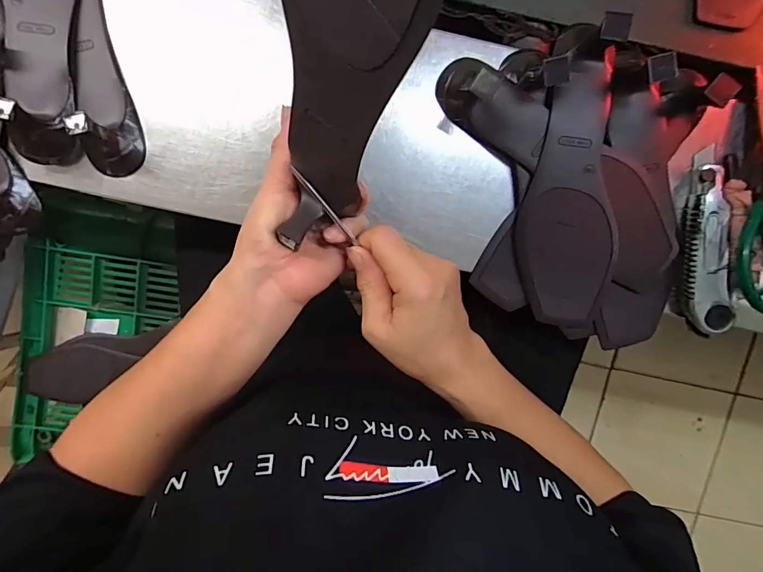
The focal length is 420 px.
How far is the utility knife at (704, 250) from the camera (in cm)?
37.5
